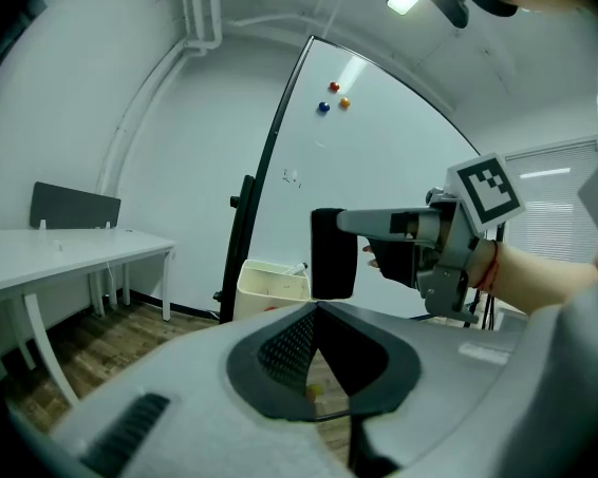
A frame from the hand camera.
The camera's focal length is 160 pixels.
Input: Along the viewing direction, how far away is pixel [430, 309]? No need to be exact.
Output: It's roughly 12 cm from the lens.
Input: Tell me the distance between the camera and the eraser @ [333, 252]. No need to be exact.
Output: 18 cm.
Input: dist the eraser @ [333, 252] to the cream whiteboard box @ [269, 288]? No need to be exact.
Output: Straight line: 16 cm.
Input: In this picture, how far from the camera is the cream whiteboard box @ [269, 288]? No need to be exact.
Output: Somewhere near 29 cm.
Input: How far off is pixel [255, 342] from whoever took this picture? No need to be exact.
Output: Somewhere near 7 cm.
